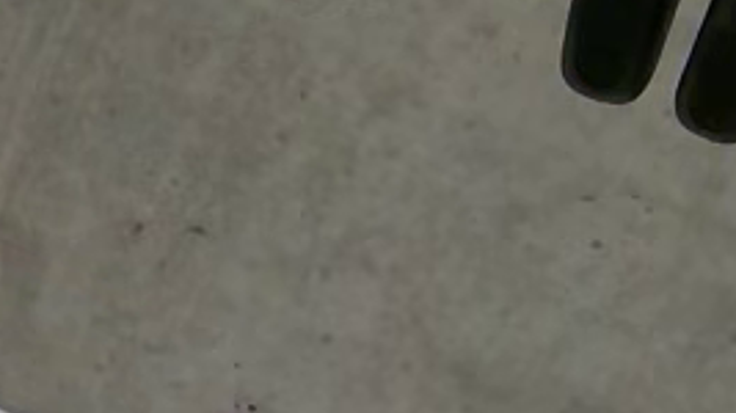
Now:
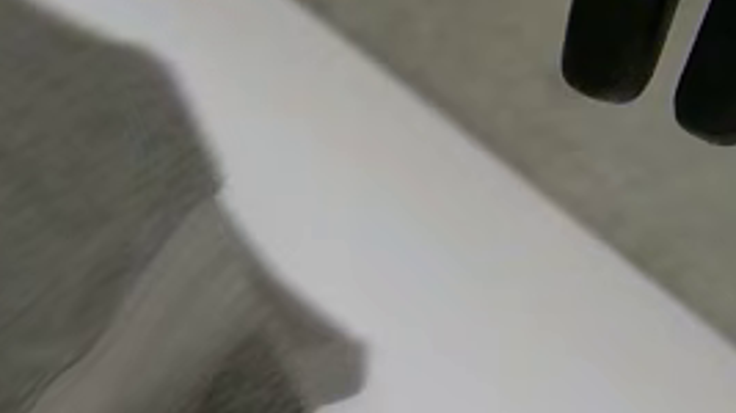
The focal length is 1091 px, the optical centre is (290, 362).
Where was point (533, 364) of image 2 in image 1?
out of view
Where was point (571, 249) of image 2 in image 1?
out of view
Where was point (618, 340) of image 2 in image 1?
out of view
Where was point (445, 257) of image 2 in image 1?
out of view
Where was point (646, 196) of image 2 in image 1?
out of view
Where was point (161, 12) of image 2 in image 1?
out of view
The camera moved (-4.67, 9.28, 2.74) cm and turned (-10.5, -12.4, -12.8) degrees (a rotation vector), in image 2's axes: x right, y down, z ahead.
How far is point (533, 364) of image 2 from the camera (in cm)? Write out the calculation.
In image 1: out of view, so can't triangulate
Depth ≈ 48.7 cm
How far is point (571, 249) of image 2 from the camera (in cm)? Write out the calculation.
In image 1: out of view, so can't triangulate
Depth ≈ 64.0 cm
